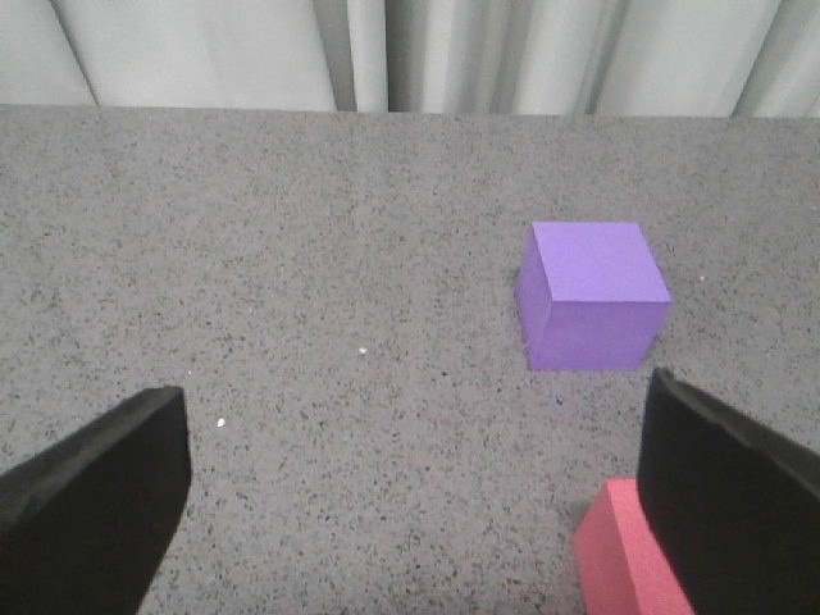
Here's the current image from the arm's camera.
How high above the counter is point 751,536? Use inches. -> It's 8.3 inches up.
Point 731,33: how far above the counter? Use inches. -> Its height is 2.9 inches.
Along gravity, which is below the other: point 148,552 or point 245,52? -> Point 245,52 is lower.
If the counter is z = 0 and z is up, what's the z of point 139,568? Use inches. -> It's 7.7 inches up.
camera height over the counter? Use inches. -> The camera is at 11.3 inches.
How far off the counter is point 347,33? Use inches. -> Its height is 2.1 inches.
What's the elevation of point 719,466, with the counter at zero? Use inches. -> Its height is 8.3 inches.
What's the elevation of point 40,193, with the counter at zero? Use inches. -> It's 0.0 inches up.
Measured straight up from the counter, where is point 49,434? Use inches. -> Its height is 0.0 inches.
